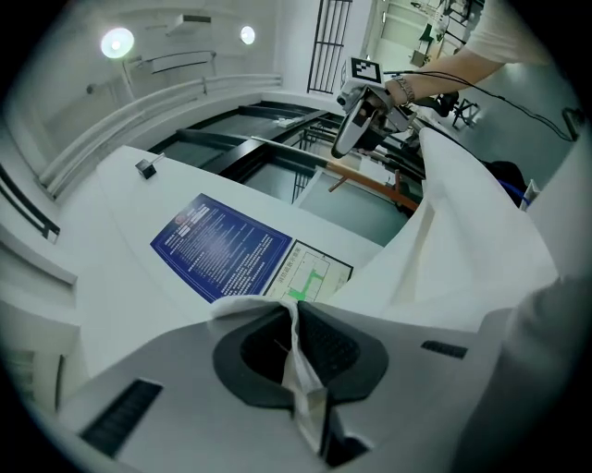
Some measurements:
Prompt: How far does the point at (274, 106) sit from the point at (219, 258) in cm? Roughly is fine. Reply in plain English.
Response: Around 446 cm, point to point.

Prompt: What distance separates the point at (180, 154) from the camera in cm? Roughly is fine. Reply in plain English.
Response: Approximately 158 cm.

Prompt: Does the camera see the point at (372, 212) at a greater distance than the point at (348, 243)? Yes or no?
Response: yes

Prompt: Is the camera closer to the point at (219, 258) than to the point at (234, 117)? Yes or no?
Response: yes

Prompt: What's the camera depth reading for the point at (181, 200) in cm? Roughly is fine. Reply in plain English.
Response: The depth is 51 cm.

